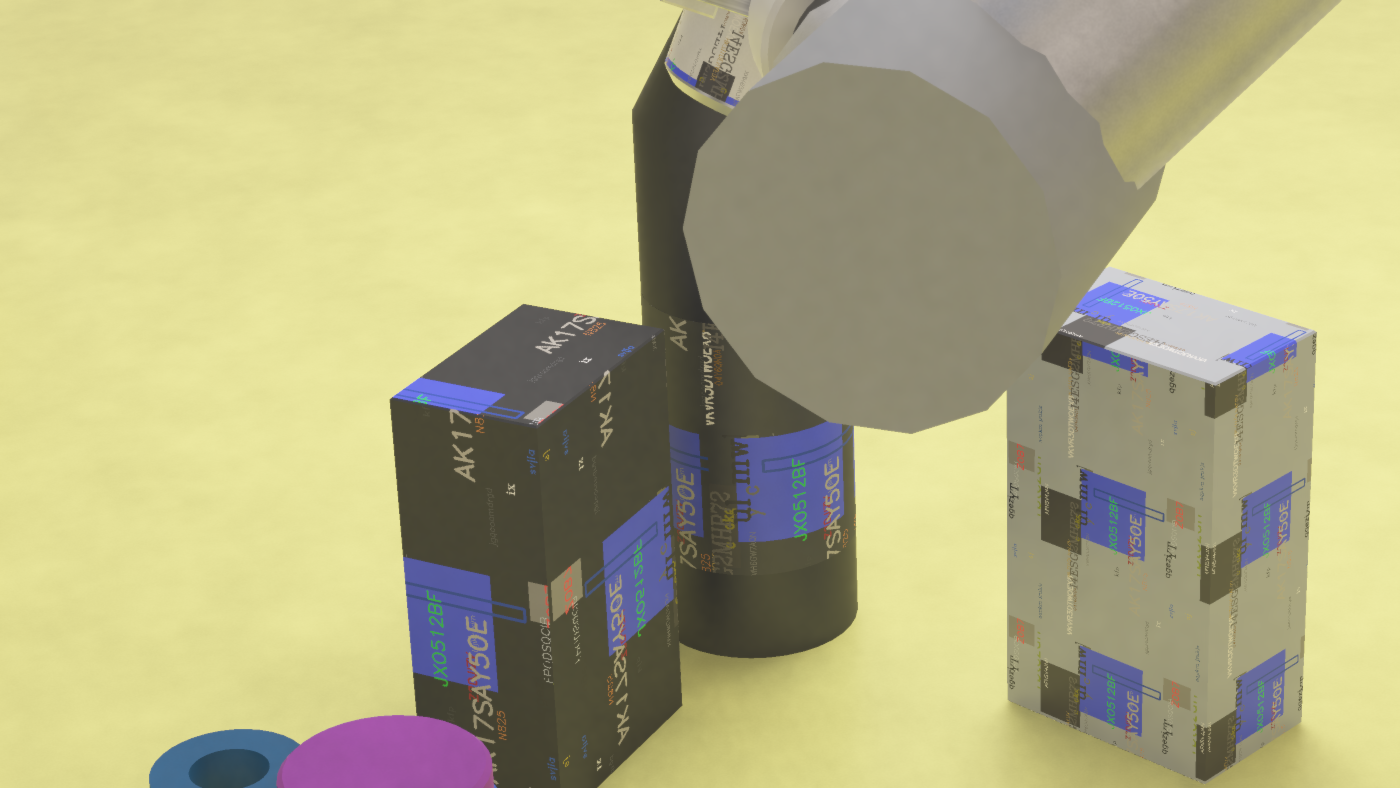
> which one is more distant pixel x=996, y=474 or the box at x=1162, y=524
Pixel x=996, y=474
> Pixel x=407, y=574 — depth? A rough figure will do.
4 ft
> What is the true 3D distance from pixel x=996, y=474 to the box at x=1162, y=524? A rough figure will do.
1 ft
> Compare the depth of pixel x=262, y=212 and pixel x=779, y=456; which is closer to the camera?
Pixel x=779, y=456
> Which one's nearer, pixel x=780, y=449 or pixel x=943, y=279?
Pixel x=943, y=279
